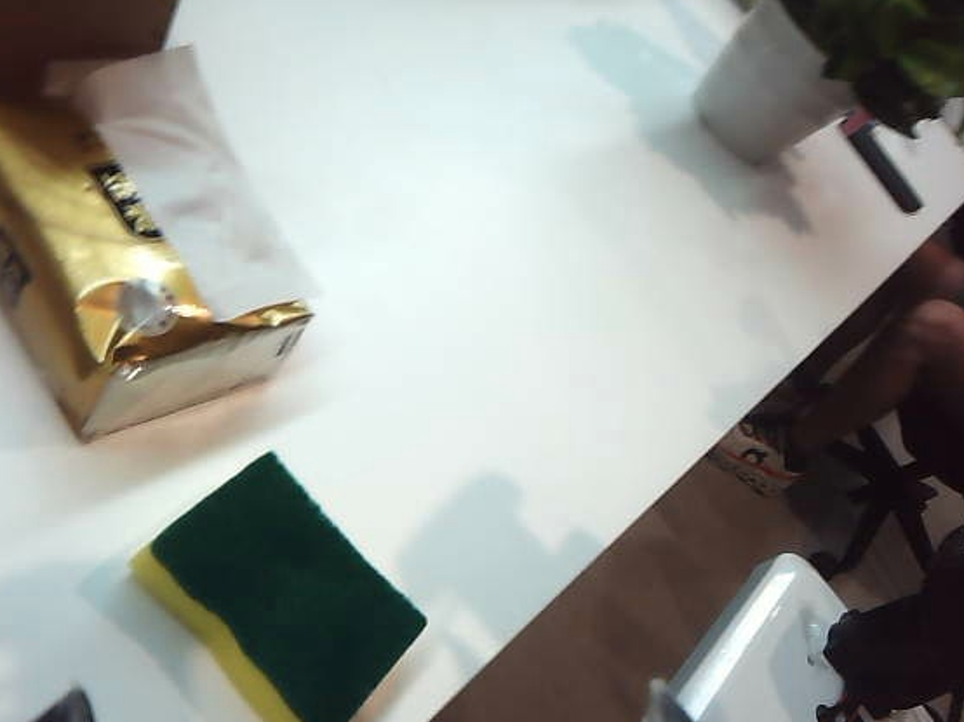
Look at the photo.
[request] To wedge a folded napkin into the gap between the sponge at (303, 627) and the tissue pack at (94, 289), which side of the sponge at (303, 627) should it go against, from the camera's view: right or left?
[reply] Left.
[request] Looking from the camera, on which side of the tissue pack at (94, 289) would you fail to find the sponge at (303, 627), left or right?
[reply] Left.
